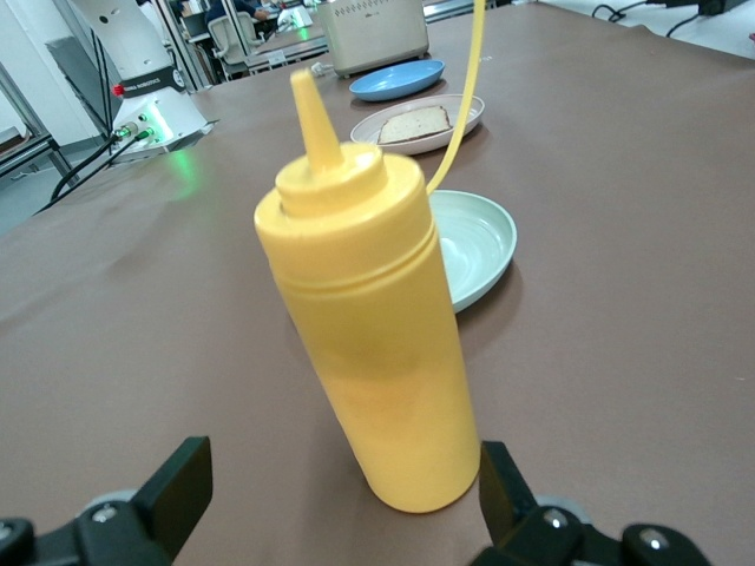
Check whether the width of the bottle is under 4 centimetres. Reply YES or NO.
NO
